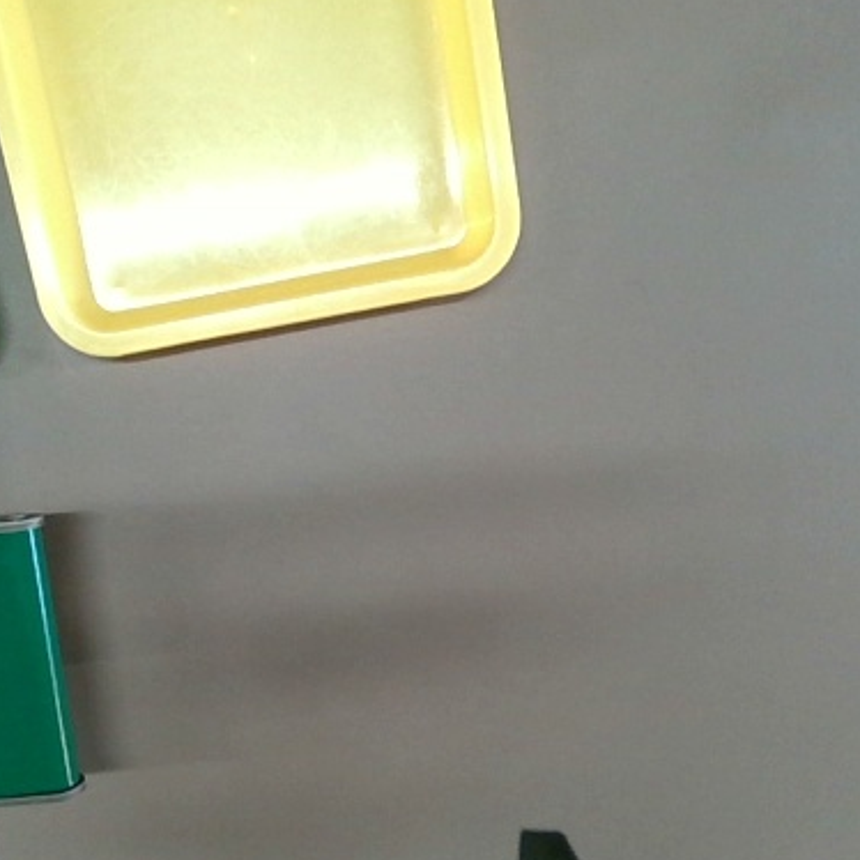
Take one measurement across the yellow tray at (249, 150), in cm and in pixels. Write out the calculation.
Actual size: about 26.1 cm
Edges: (9, 169), (501, 98)
Size in pixels = sqrt((501 - 9)^2 + (169 - 98)^2) = 497 px
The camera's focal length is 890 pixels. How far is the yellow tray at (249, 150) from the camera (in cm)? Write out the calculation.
Depth = focal length * actual size / size in pixels = 890 * 26.1 / 497 = 46.7 cm
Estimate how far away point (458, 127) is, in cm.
48.0
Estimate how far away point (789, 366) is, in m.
0.514
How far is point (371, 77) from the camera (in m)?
0.479
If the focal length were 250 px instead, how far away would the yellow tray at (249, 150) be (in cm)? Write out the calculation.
Depth = focal length * actual size / size in pixels = 250 * 26.1 / 497 = 13.1 cm
